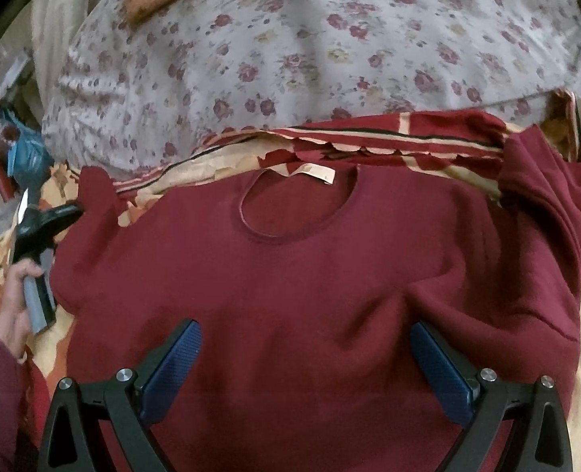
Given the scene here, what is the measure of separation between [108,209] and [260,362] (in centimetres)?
25.5

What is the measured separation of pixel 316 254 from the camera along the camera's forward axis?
0.525 ft

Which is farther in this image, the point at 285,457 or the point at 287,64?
the point at 287,64

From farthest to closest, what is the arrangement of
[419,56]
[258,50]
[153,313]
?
[258,50] → [419,56] → [153,313]

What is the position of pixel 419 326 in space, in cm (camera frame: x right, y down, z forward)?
(5.8, 4.0, 9.4)

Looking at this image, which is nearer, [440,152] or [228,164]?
[440,152]

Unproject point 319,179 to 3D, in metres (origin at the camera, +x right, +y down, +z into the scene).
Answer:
(0.027, -0.052, 0.223)

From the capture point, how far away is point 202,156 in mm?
315

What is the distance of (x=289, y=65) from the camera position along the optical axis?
0.254 m

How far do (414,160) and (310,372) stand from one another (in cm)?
22.3

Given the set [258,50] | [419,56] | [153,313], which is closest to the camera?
[153,313]

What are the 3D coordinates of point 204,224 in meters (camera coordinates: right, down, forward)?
(-0.074, -0.011, 0.204)

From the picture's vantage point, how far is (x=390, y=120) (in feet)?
0.790

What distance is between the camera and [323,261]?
0.507 ft

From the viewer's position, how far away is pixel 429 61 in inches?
8.10

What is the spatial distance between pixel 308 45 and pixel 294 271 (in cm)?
27.3

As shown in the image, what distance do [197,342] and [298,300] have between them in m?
0.061

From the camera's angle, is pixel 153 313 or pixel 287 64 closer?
pixel 153 313

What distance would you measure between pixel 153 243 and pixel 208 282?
0.298 ft

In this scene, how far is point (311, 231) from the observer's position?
17.7 cm

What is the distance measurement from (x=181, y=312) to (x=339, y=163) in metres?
0.199

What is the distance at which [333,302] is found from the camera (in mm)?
131

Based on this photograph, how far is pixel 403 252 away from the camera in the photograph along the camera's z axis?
14.2 cm
